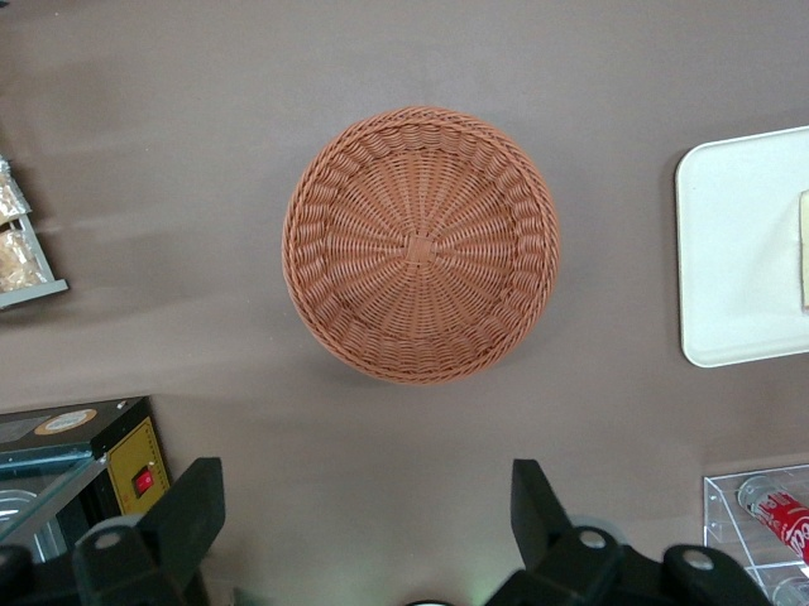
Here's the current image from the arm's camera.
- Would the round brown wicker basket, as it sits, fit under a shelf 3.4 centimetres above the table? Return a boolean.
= false
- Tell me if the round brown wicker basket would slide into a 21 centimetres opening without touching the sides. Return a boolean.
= false
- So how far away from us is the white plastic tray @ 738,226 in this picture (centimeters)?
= 56.5
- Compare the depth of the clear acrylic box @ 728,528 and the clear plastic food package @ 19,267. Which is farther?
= clear acrylic box
